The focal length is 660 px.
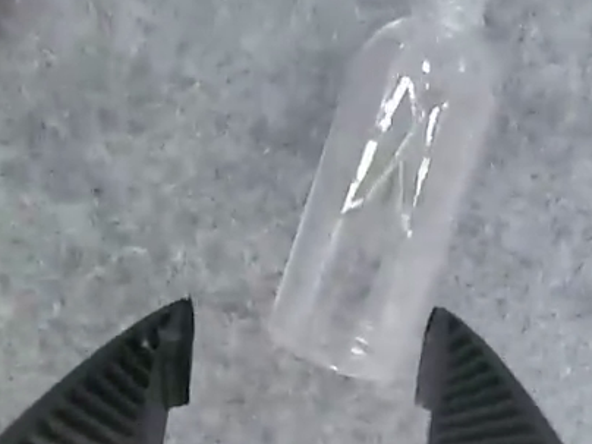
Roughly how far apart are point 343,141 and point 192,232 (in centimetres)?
5.5

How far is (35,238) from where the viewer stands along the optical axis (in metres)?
0.188

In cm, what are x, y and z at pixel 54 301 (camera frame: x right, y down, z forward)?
(-7.1, 2.3, 19.2)

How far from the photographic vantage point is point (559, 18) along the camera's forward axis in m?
0.222

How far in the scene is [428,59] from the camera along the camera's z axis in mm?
212

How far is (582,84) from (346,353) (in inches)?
4.74

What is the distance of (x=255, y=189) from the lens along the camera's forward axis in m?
0.203

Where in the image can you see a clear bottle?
(389, 180)

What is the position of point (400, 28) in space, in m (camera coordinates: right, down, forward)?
(0.033, -0.061, 0.209)

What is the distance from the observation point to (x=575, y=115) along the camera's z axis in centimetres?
22.8

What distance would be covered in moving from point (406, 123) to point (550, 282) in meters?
0.077

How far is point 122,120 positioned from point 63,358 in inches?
2.85

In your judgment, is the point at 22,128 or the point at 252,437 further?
the point at 252,437

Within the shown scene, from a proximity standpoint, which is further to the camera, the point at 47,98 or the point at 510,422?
the point at 47,98

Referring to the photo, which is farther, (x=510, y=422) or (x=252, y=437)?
(x=252, y=437)

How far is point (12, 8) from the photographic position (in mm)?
179

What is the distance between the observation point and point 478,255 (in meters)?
0.225

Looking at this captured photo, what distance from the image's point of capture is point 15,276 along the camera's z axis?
0.188 metres
